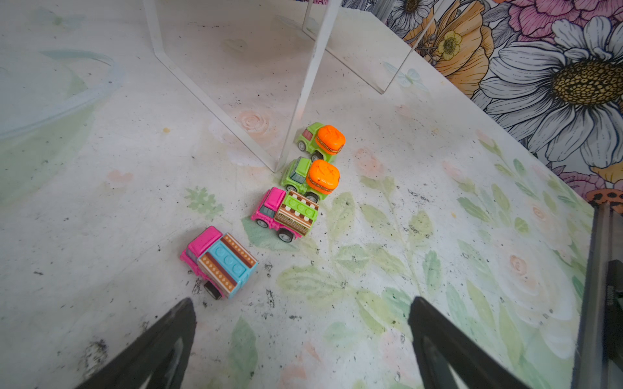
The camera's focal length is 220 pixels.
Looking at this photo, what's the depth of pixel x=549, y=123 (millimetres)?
495 millimetres
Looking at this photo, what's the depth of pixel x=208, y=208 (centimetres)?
18.4 centimetres
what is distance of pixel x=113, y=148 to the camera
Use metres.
0.185 metres
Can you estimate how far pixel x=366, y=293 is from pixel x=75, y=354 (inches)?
7.5 inches
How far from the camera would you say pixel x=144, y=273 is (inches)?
5.8 inches
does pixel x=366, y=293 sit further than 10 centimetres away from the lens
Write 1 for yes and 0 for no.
1
